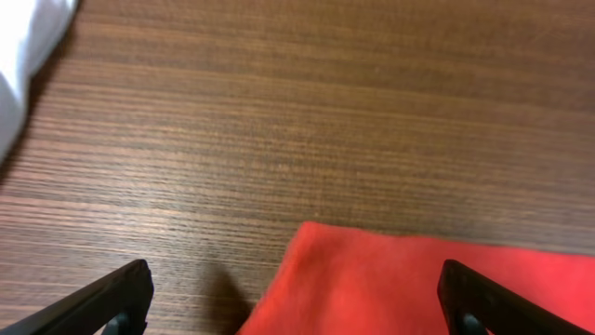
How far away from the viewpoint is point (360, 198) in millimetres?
143

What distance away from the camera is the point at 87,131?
5.70 inches

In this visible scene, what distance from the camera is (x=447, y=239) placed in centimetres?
14.0

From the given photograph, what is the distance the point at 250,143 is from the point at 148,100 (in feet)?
0.19

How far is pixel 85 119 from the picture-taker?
0.480ft

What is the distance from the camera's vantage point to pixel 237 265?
0.13 m

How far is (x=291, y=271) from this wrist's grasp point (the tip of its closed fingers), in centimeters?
3.9

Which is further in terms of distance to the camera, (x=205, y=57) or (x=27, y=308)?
(x=205, y=57)

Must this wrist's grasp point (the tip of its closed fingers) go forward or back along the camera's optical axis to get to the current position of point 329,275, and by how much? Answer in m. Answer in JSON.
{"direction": "forward", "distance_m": 0.037}

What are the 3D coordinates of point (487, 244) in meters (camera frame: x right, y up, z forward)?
(0.089, -0.036, 0.141)

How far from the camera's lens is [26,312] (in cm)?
12.3

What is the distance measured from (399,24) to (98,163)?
175 millimetres

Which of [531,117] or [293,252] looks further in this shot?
[531,117]

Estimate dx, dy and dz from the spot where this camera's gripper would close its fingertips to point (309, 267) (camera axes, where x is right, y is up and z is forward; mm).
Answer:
(6, -10, 38)

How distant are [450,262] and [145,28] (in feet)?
0.59

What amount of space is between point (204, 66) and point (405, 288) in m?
0.15

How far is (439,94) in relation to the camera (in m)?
0.16

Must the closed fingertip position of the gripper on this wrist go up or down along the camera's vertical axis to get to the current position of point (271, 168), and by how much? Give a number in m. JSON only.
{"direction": "up", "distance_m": 0.033}

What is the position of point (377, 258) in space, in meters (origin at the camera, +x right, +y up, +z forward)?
(0.036, -0.041, 0.136)

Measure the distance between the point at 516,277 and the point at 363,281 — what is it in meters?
0.07

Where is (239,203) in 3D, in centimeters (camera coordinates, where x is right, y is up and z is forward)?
(-2.7, -1.6, 13.9)

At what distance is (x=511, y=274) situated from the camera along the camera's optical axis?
0.14m

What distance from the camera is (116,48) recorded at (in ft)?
0.52

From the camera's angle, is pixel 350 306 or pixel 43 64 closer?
pixel 350 306

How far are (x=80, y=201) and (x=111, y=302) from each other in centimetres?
8.2
